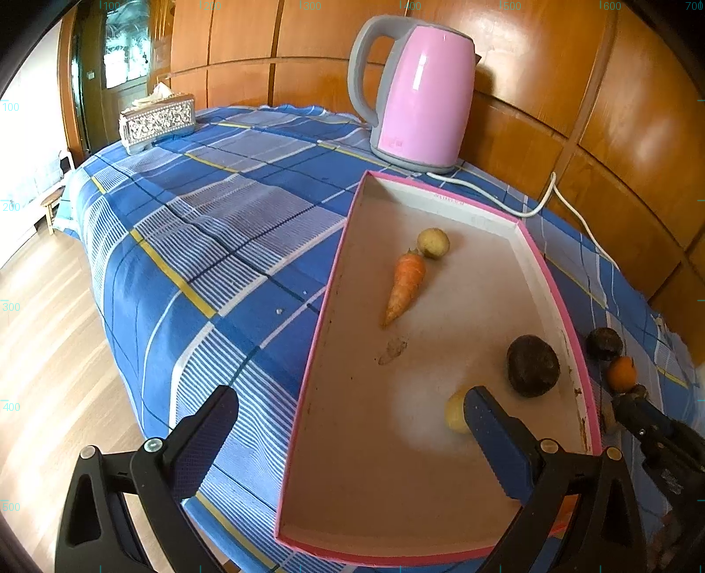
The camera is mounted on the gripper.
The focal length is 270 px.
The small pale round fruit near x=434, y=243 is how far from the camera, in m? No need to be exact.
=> 0.21
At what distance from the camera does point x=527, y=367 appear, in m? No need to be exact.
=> 0.14
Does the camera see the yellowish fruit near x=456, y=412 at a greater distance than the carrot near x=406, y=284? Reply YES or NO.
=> NO
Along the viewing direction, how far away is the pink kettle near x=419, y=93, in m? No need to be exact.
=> 0.27
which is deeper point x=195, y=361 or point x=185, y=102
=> point x=185, y=102
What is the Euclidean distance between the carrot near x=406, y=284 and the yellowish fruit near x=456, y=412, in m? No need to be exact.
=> 0.09
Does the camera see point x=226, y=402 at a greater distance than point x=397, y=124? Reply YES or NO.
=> NO
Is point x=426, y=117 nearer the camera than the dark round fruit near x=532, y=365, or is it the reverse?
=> dark round fruit near x=532, y=365
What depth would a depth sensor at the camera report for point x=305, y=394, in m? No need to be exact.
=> 0.11
